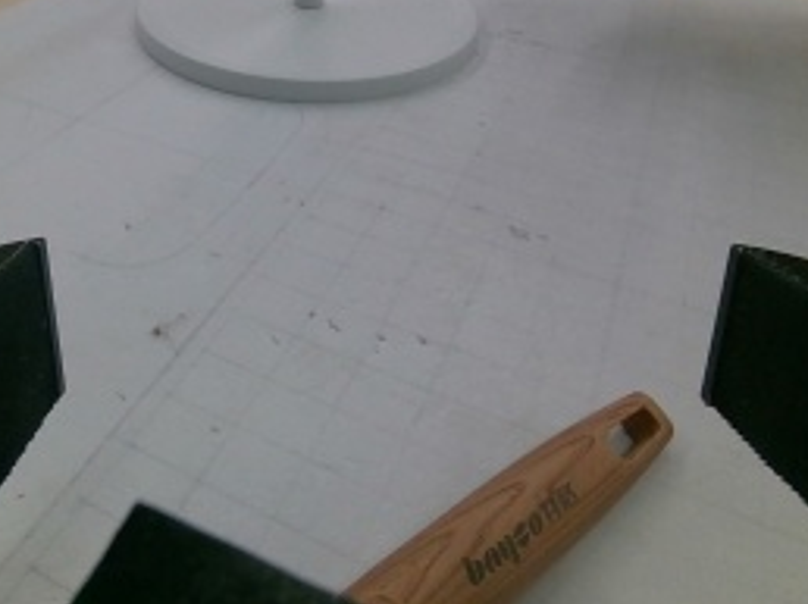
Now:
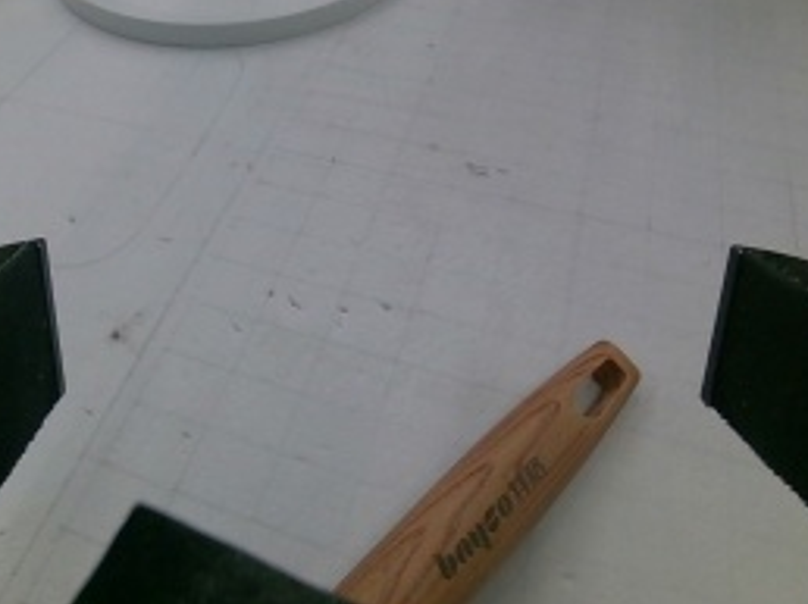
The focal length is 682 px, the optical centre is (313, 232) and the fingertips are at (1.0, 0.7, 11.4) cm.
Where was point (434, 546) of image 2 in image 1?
[463, 550]
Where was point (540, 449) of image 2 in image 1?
[573, 476]
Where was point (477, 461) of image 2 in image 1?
[509, 480]
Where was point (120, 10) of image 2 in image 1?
[197, 58]
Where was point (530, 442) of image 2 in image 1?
[563, 469]
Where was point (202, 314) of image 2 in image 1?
[243, 324]
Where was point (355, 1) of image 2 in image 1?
[413, 77]
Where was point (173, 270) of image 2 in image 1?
[220, 282]
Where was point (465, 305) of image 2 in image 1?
[500, 348]
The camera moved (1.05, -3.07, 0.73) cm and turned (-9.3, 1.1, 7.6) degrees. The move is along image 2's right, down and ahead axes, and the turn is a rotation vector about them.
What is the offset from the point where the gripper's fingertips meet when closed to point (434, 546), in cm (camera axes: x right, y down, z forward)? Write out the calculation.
Match in image 1: (463, 550)
Lens distortion: small
Without the rotation = (463, 550) rotated by (9.3, -1.1, -7.6) degrees = (472, 403)
Disparity in y = 403 - 546 = -143 px
Pixels from centre = 403 - 232 = 171 px
Depth = (focal length * move down - pixels from centre * move ahead) / disparity = (682 * (-3.07) - 171 * 0.73) / (-143) = (-2093.74 - 124.83) / (-143) = -2218.57 / (-143) = 15.5 cm
Right of the camera = (x - centre x) * depth / focal length = (434 - 313) * 15.5 / 682 = 2.8 cm
Down from the camera = (y - centre y) * depth / focal length = (546 - 232) * 15.5 / 682 = 7.1 cm
Offset = (right, down, depth) - fingertips = (2.8, 7.1, 15.5) - (1.0, 0.7, 11.4) = (1.8, 6.4, 4.1) cm
Between the fingers? no
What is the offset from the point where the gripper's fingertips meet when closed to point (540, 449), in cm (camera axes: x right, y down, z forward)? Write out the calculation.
Match in image 1: (573, 476)
Lens distortion: small
Without the rotation = (573, 476) rotated by (9.3, -1.1, -7.6) degrees = (570, 323)
Disparity in y = 323 - 449 = -126 px
Pixels from centre = 323 - 232 = 91 px
Depth = (focal length * move down - pixels from centre * move ahead) / disparity = (682 * (-3.07) - 91 * 0.73) / (-126) = (-2093.74 - 66.43) / (-126) = -2160.17 / (-126) = 17.1 cm
Right of the camera = (x - centre x) * depth / focal length = (540 - 313) * 17.1 / 682 = 5.7 cm
Down from the camera = (y - centre y) * depth / focal length = (449 - 232) * 17.1 / 682 = 5.4 cm
Offset = (right, down, depth) - fingertips = (5.7, 5.4, 17.1) - (1.0, 0.7, 11.4) = (4.7, 4.7, 5.7) cm
Between the fingers? no
